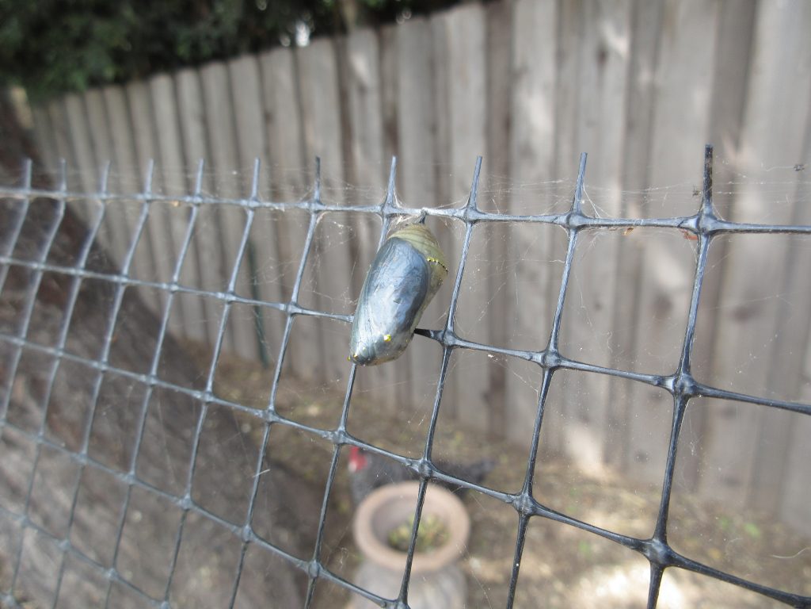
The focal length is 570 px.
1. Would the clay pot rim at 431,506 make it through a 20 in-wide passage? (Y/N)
Y
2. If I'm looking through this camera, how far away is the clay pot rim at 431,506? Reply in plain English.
The camera is separated from the clay pot rim at 431,506 by 1419 mm.
